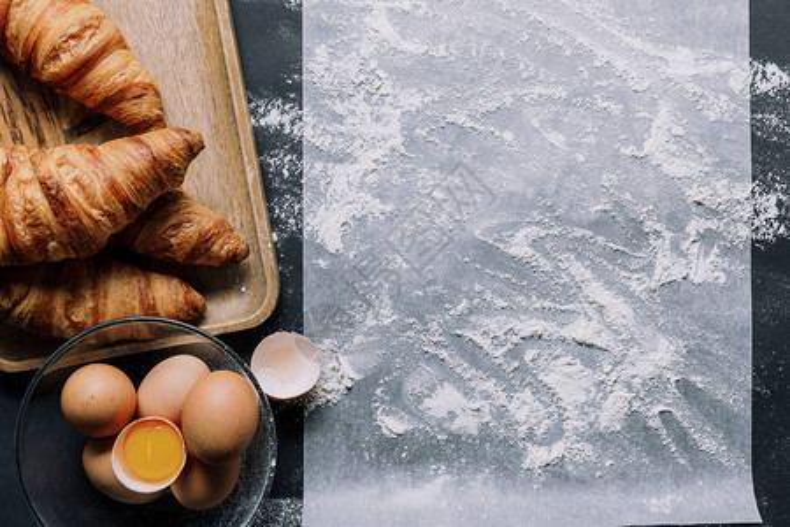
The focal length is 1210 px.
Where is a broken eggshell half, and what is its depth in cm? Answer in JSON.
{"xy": [285, 366], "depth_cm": 80.5}
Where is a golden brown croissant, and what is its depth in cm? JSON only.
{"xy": [183, 232], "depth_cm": 76.6}
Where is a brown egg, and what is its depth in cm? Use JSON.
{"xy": [220, 417], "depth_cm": 70.9}
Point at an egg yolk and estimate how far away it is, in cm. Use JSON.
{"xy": [151, 452], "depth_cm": 72.7}
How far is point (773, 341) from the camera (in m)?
0.84
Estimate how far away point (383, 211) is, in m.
0.82
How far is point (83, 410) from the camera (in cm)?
71.6
